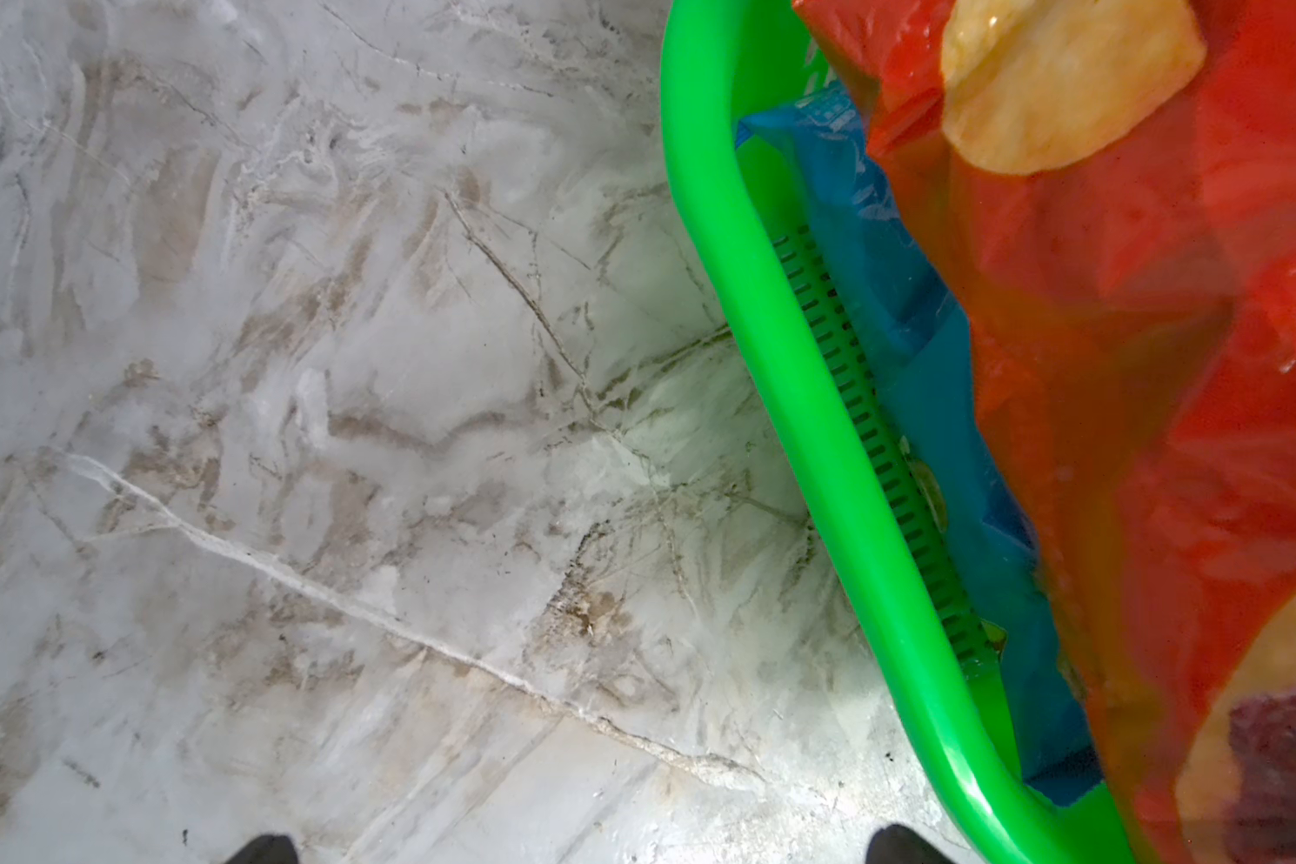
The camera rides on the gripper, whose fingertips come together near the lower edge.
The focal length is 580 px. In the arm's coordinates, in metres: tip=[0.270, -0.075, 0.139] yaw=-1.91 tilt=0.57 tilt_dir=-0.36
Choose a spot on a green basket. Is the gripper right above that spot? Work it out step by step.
Green basket: pixel (739, 55)
Going straight down, the gripper lands at: (579, 697)
Error right in the picture ≈ 0.040 m
Error up in the picture ≈ 0.166 m
Picture right, in the arm's axes = (cos(yaw), sin(yaw)) = (cos(-1.91), sin(-1.91)) = (-0.333, -0.943)
Picture up, in the arm's axes = (-sin(yaw), cos(yaw)) = (0.943, -0.333)
Move = error right · picture right + error up · picture up = 0.040 · (-0.333, -0.943) + 0.166 · (0.943, -0.333) = (0.143, -0.093) m
Target = tip + move = (0.270, -0.075) + (0.143, -0.093) = (0.413, -0.168) m
Distance to move = √(0.143² + (-0.093)²) = 0.171 m
Lined up (within 0.02 m)? 0.171 ≥ 0.02, so no
